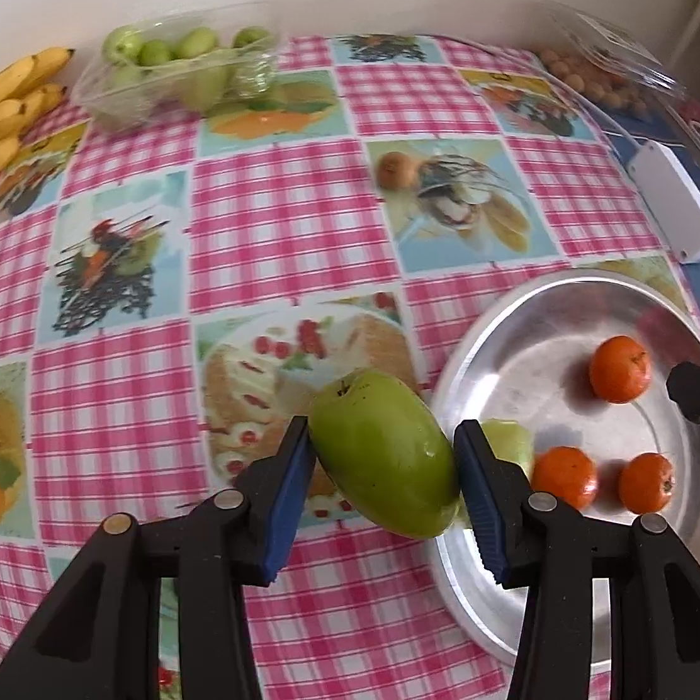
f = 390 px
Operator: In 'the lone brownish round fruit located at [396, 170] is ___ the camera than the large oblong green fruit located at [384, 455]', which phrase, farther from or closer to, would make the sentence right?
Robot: farther from
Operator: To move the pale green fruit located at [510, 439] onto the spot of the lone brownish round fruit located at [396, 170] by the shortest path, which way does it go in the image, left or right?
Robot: left
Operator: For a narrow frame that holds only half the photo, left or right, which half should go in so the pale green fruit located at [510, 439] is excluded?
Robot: left
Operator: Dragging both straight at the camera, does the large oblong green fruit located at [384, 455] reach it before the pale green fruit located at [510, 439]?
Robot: yes
